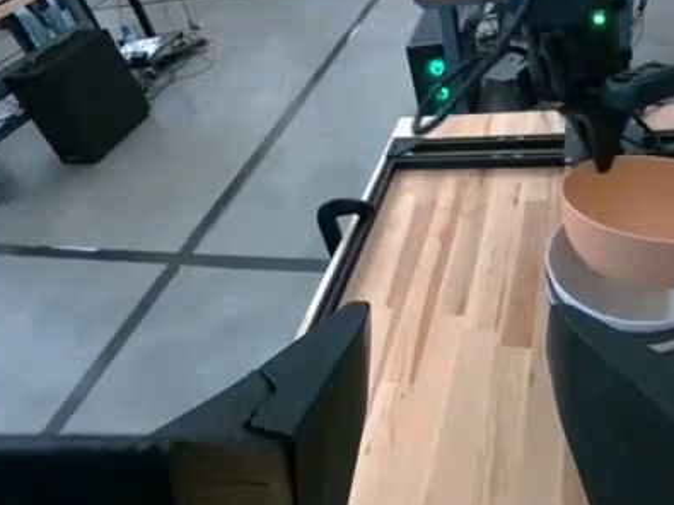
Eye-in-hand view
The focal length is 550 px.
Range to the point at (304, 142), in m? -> roughly 3.076 m
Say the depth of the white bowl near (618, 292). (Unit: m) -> roughly 0.434 m
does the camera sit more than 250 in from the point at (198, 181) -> no
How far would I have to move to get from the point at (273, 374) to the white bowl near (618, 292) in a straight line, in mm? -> roughly 432 mm
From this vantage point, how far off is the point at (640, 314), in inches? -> roughly 16.8 in
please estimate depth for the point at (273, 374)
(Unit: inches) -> roughly 3.0 in
